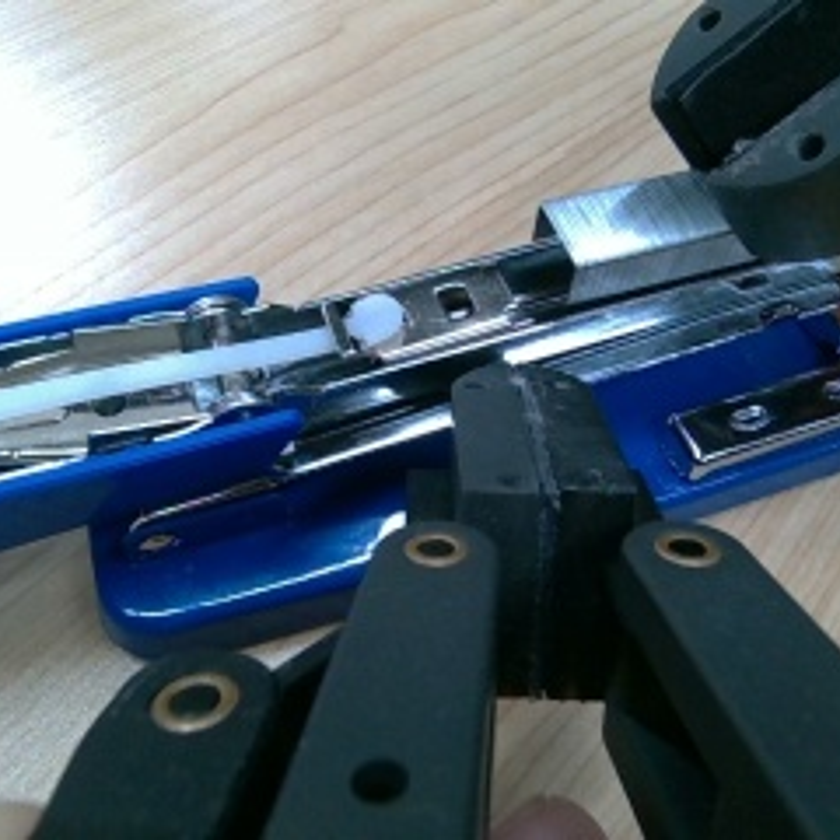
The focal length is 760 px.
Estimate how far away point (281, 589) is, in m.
0.102
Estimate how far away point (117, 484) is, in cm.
8.9
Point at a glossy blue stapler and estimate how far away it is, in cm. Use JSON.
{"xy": [208, 425], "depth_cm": 9.1}
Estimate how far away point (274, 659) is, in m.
0.104
